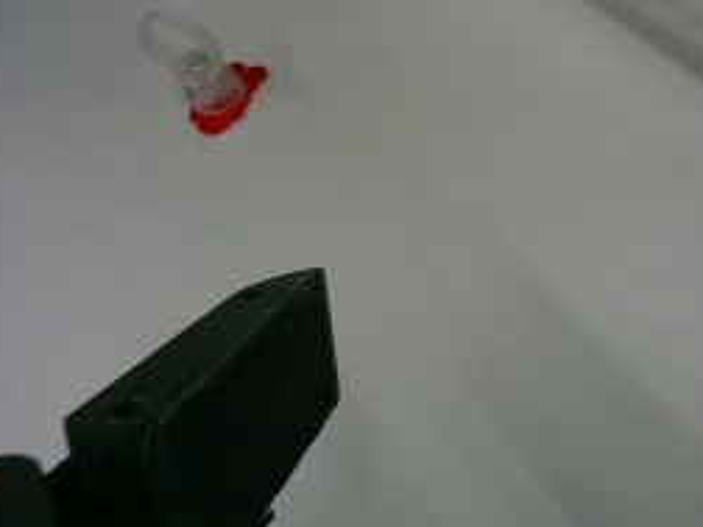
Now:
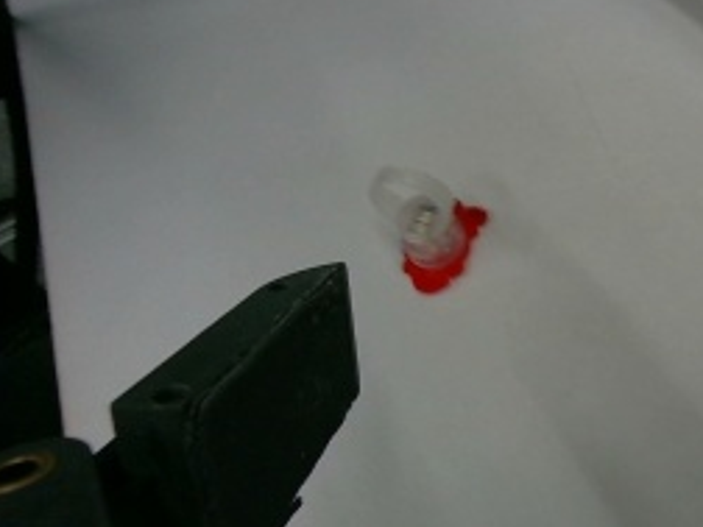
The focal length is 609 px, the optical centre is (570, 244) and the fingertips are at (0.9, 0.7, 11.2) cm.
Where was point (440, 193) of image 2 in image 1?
[209, 41]
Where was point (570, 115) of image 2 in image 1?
out of view
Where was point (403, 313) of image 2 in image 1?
[186, 151]
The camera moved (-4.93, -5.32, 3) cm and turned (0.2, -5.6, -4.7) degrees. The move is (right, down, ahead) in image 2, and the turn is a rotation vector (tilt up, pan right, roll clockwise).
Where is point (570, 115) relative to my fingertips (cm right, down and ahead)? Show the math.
Same point in image 1: out of view, so can't triangulate
Depth ≈ 18.6 cm
Right of the camera = (x − centre x) × depth / focal length = (570 − 570) × 18.6 / 609 = 0.0 cm
Down from the camera = (y − centre y) × depth / focal length = (115 − 244) × 18.6 / 609 = -3.9 cm
From the fingertips = (right, down, depth) − fingertips = (0.0, -3.9, 18.6) − (0.9, 0.7, 11.2) = (-0.9, -4.6, 7.4) cm
Would the fingertips close on that exact spot? no
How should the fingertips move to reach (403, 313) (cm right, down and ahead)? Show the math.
Same point in image 1: (186, 151)
Lens distortion: small
With the camera's turn undone = (186, 151) rotated by (-0.2, 5.6, 4.7) degrees = (273, 131)
Parallax in y = 131 − 313 = -182 px
Pixels from centre = 131 − 244 = -113 px
Depth = (focal length × move down − pixels from centre × move ahead) / parallax = (609 × (-5.32) − (-113) × 3) / (-182) = (-3239.88 − (-339)) / (-182) = -2900.88 / (-182) = 15.9 cm
Right of the camera = (x − centre x) × depth / focal length = (403 − 570) × 15.9 / 609 = -4.4 cm
Down from the camera = (y − centre y) × depth / focal length = (313 − 244) × 15.9 / 609 = 1.8 cm
From the fingertips = (right, down, depth) − fingertips = (-4.4, 1.8, 15.9) − (0.9, 0.7, 11.2) = (-5.3, 1.1, 4.7) cm
Would the fingertips close on that exact spot? no
